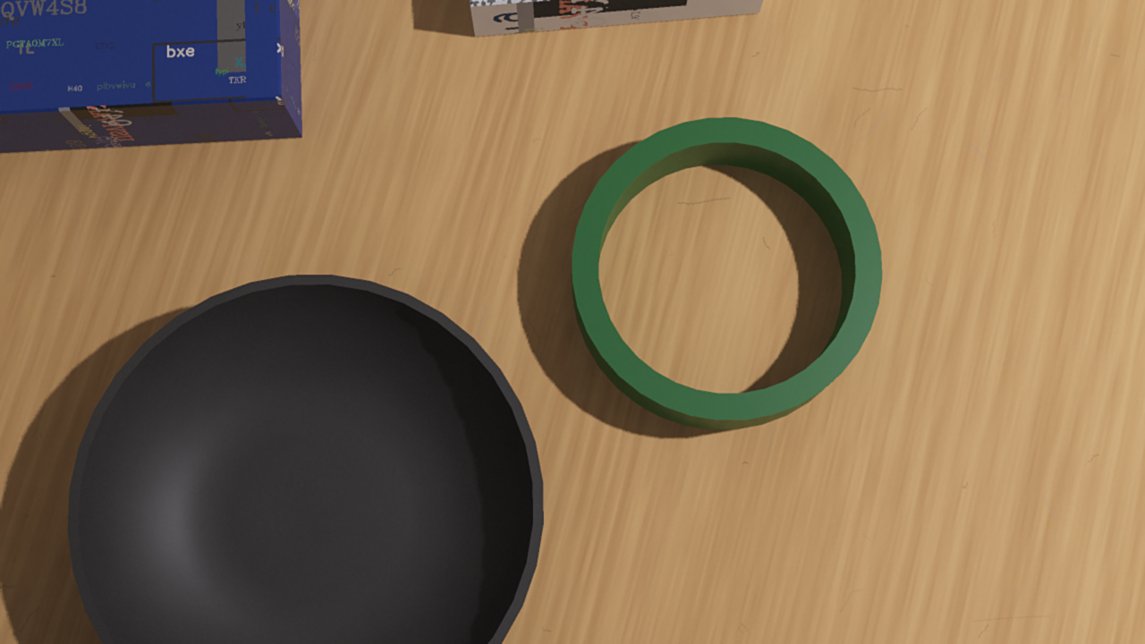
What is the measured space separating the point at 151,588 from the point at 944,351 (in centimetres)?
24.8

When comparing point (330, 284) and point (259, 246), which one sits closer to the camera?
point (330, 284)

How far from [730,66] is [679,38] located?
0.019m

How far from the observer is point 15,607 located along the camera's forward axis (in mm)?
472

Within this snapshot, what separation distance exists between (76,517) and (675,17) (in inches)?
9.33

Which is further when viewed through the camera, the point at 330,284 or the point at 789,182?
the point at 789,182

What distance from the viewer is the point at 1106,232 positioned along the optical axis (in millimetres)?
494

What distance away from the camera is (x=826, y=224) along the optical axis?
1.617 feet

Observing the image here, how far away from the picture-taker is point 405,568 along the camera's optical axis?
471 mm

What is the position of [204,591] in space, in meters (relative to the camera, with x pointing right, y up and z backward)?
(-0.109, -0.080, -0.467)

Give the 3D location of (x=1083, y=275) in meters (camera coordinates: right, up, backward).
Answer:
(0.159, 0.015, -0.492)

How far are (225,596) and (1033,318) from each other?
0.259m

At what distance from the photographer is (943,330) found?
0.488 m

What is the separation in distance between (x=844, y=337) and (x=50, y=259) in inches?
9.63

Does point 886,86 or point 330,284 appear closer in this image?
point 330,284

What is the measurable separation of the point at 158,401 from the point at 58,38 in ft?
0.363

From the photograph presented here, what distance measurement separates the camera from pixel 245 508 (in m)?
0.474

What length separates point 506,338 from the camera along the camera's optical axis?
48.8cm

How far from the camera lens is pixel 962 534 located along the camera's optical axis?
0.477 m

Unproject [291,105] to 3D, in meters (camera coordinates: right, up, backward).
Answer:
(-0.085, 0.065, -0.479)

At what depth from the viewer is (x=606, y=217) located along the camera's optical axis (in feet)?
1.542
